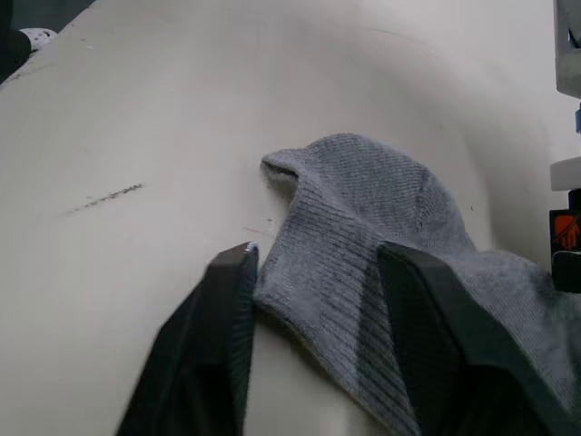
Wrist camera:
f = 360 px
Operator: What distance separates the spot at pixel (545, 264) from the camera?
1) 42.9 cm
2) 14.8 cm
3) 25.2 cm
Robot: 2
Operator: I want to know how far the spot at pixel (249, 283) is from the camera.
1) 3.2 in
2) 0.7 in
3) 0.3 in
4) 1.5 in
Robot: 1
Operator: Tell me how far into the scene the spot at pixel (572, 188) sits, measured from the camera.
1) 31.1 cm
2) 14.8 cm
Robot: 2
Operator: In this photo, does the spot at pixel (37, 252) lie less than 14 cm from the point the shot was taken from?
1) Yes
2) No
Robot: 1
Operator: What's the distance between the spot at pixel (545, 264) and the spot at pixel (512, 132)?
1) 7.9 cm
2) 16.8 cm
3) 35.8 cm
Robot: 1
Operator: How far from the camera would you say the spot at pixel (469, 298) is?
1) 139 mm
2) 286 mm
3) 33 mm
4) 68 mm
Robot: 4
